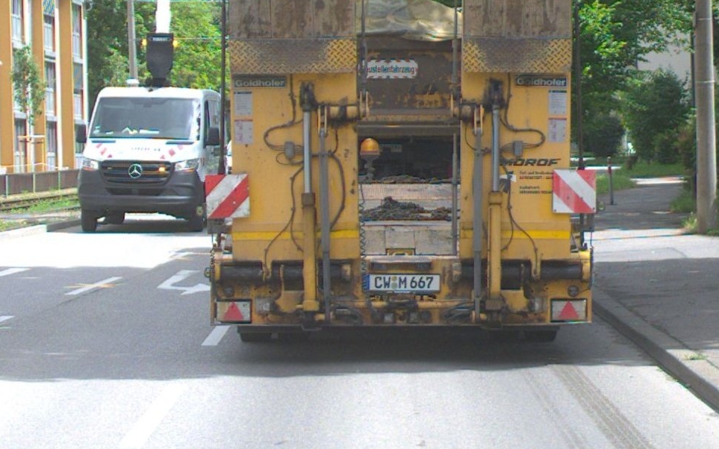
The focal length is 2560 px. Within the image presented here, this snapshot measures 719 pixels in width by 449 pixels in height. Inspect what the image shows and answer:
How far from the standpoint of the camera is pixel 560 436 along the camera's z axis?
13.3 meters

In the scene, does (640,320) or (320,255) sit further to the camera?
(640,320)

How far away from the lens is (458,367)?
17.1 m

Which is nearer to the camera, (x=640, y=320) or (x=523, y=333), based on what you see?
(x=523, y=333)

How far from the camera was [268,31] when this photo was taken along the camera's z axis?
638 inches

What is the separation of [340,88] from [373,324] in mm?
1531

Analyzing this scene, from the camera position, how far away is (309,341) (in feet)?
59.3

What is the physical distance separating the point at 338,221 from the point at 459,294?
3.07 ft

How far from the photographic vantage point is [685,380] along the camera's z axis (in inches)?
642

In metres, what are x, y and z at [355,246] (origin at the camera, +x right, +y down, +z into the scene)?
(-0.03, 0.14, 16.42)

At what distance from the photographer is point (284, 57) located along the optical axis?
16175 mm

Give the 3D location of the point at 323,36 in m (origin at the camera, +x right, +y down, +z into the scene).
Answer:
(-0.23, -1.19, 16.22)

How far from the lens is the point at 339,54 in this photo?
1621 cm

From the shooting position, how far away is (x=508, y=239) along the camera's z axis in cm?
1634

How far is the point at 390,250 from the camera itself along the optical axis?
16989mm

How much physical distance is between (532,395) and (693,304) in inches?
250

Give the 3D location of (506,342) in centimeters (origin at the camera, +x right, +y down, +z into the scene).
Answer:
(94, 75, 1635)

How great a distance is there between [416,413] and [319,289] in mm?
2088

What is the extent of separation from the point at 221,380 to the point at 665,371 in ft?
9.70

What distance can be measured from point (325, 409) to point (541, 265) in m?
2.35
